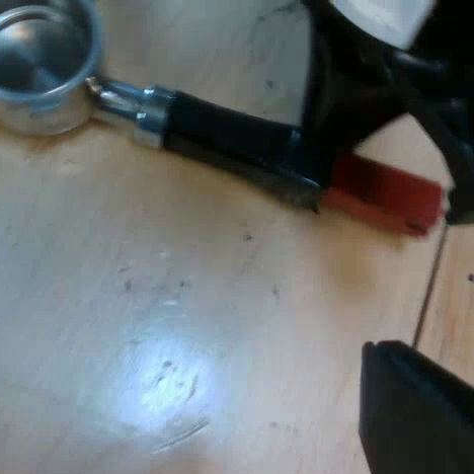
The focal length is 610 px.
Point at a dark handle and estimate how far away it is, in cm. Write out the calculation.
Position in the image: (277, 156)
Endpoints: (169, 111), (330, 179)
Span in pixels = sqrt((330 - 169)**2 + (179 - 111)**2) = 175 px
Actual span ~ 7.1 cm
Depth = focal length * actual span / span in pixels = 610 * 7.1 / 175 = 24.7 cm
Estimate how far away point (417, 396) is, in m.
0.097
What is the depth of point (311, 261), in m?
0.268
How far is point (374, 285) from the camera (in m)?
0.268
